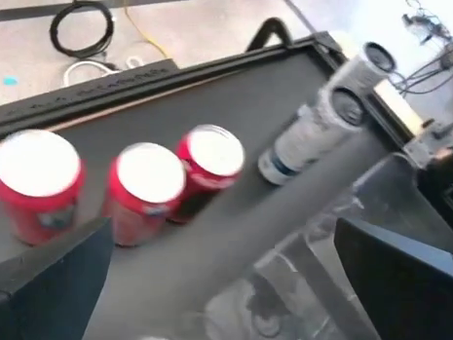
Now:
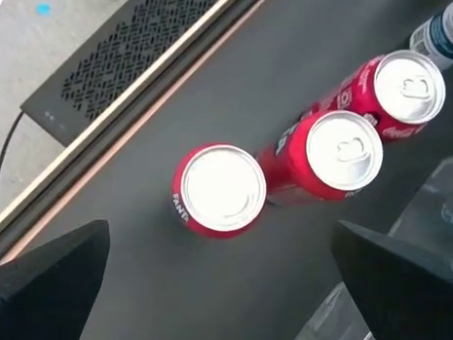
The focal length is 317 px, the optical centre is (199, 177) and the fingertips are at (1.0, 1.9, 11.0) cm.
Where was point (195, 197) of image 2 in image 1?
[1, 170]
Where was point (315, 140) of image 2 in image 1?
[124, 160]
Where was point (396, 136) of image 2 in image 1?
[202, 184]
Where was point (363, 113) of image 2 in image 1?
[181, 158]
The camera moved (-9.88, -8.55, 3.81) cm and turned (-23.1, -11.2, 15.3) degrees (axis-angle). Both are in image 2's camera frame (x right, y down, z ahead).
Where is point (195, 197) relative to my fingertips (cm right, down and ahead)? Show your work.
In image 1: (1, 170)
Lens distortion: small
Corrected for the turn = (1, 170) rotated by (23.1, 11.2, -15.3) degrees = (58, 87)
Disparity in x = 58 - 195 = -137 px
Pixels from centre = 58 - 199 = -141 px
Depth = (focal length * move right - pixels from centre * move ahead) / disparity = (317 * (-9.88) - (-141) * 3.81) / (-137) = (-3131.96 - (-537.21)) / (-137) = -2594.75 / (-137) = 18.9 cm
Right of the camera = (x - centre x) * depth / focal length = (195 - 199) * 18.9 / 317 = -0.2 cm
Down from the camera = (y - centre y) * depth / focal length = (197 - 177) * 18.9 / 317 = 1.2 cm
From the fingertips = (right, down, depth) - fingertips = (-0.2, 1.2, 18.9) - (1.0, 1.9, 11.0) = (-1.2, -0.7, 7.9) cm
Is that point where the fingertips would close? no
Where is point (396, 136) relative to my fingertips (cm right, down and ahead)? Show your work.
In image 1: (202, 184)
Lens distortion: small
Corrected for the turn = (202, 184) rotated by (23.1, 11.2, -15.3) degrees = (251, 40)
Disparity in x = 251 - 396 = -145 px
Pixels from centre = 251 - 199 = 52 px
Depth = (focal length * move right - pixels from centre * move ahead) / disparity = (317 * (-9.88) - 52 * 3.81) / (-145) = (-3131.96 - 198.12) / (-145) = -3330.08 / (-145) = 23.0 cm
Right of the camera = (x - centre x) * depth / focal length = (396 - 199) * 23.0 / 317 = 14.3 cm
Down from the camera = (y - centre y) * depth / focal length = (136 - 177) * 23.0 / 317 = -3.0 cm
From the fingertips = (right, down, depth) - fingertips = (14.3, -3.0, 23.0) - (1.0, 1.9, 11.0) = (13.3, -4.9, 12.0) cm
Is that point where the fingertips would close? no
